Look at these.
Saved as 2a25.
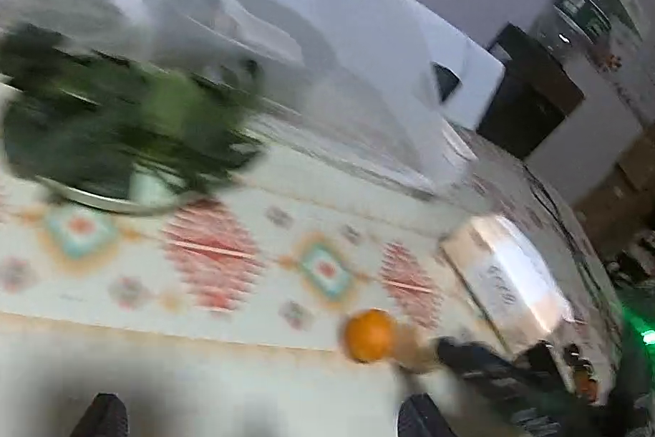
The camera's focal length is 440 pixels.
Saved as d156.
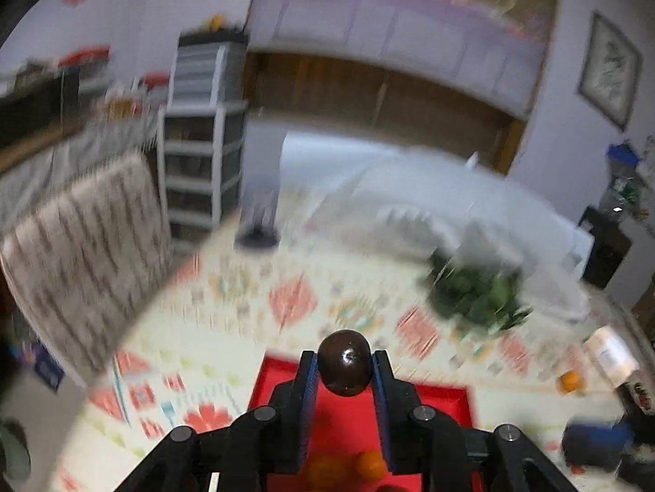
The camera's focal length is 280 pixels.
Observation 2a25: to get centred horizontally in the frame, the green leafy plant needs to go right.
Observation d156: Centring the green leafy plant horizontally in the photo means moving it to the left.
